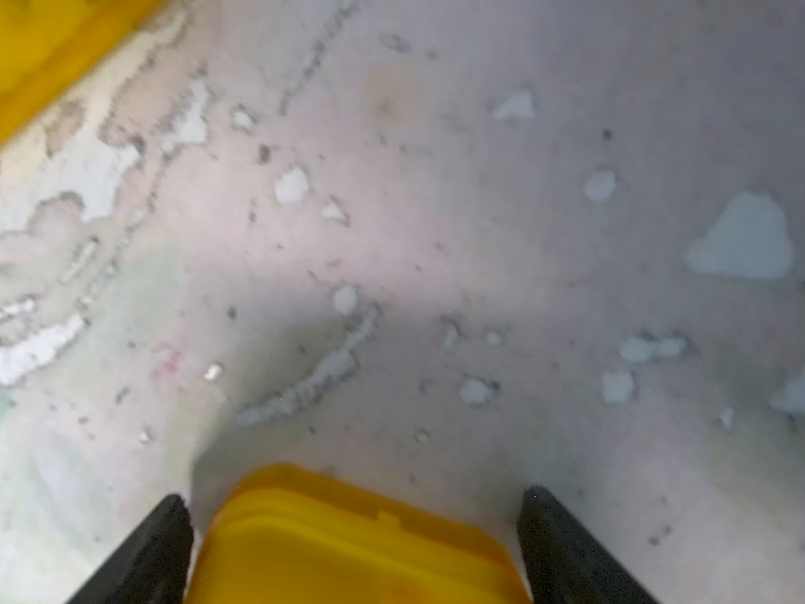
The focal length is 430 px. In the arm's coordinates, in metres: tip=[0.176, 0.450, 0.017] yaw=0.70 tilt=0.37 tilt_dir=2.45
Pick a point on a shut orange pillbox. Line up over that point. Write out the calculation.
Shut orange pillbox: at (357, 568)
Going straight down, the gripper lands at: (346, 507)
Offset right in the image ≈ 0.002 m
Offset up in the image ≈ -0.003 m
Image right, in the arm's axes = (cos(yaw), sin(yaw)) = (cos(0.70), sin(0.70)) = (0.765, 0.644)
Image up, in the arm's axes = (-sin(yaw), cos(yaw)) = (-0.644, 0.765)
Move = offset right × image right + offset up × image up = 0.002 × (0.765, 0.644) + (-0.003) × (-0.644, 0.765) = (0.003, -0.001) m
Goal = tip + move = (0.176, 0.450) + (0.003, -0.001) = (0.179, 0.449) m
Length of the move = √(0.003² + (-0.001)²) = 0.003 m
Lined up before the move (within 0.02 m)? 0.003 < 0.02, so yes
